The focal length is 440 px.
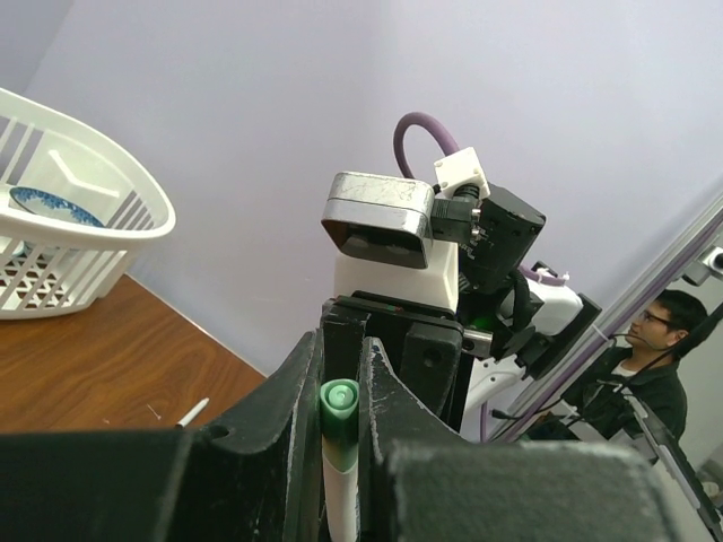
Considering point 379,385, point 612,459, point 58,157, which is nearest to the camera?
point 612,459

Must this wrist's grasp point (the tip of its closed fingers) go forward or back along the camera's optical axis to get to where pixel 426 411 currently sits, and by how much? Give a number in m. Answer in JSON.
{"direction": "back", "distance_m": 0.061}

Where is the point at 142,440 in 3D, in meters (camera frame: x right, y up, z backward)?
(-0.017, -0.013, -0.033)

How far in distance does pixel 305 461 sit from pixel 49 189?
0.752 meters

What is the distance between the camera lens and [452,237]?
179 mm

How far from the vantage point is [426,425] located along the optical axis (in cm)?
7.9

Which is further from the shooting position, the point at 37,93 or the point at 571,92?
the point at 37,93

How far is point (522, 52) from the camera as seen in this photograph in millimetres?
674

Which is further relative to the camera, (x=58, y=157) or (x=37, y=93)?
(x=37, y=93)

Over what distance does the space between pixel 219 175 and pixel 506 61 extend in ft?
1.649

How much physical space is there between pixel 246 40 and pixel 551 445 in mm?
801

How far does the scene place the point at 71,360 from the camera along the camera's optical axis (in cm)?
51.6

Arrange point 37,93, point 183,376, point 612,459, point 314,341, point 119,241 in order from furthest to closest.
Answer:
1. point 37,93
2. point 183,376
3. point 119,241
4. point 314,341
5. point 612,459

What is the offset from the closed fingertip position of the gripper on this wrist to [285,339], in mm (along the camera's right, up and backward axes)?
(-146, -95, -668)

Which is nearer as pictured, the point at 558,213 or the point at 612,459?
the point at 612,459

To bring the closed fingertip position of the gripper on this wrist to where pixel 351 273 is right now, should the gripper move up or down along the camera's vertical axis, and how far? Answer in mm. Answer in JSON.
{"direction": "up", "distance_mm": 25}

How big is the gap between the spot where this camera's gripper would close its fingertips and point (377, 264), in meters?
0.061

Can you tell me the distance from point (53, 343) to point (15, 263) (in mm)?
112

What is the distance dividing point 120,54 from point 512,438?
3.084ft

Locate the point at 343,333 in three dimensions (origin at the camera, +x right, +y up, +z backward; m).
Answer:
(-0.011, -0.025, -0.190)

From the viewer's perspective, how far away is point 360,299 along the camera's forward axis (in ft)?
0.683

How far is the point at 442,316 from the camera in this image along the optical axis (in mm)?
199

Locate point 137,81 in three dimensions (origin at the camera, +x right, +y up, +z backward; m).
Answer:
(-0.386, 0.322, -0.727)

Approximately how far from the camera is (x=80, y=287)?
0.537 meters

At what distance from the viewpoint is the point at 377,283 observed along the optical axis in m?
0.206

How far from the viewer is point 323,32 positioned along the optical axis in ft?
2.258

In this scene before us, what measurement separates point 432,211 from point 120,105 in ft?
2.514
